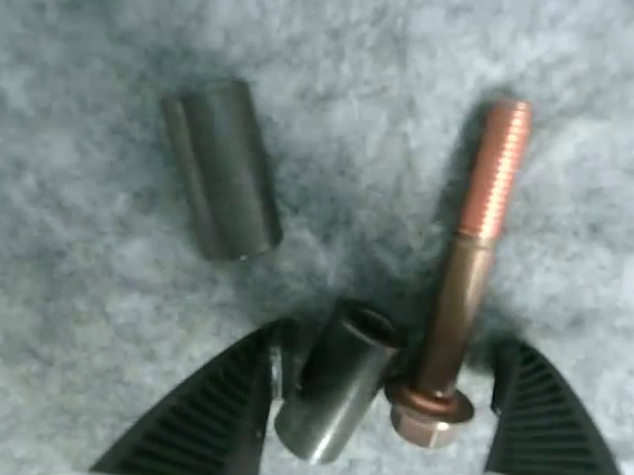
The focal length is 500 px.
In terms of distance to the camera, which is greater: the spot at column 164, row 408 or the black sleeve at column 339, row 381?
=> The black sleeve at column 339, row 381.
In terms of distance to the camera, which is greater: the copper-coloured bolt at column 469, row 274 or the spot at column 550, row 454?
=> The copper-coloured bolt at column 469, row 274.
In terms of distance to the camera, which is greater: the spot at column 393, row 234 or the spot at column 23, row 461?
=> The spot at column 23, row 461.
Judging from the image, how far is the copper-coloured bolt at column 469, row 274 from the black sleeve at column 339, row 381?
=> About 3.9cm.
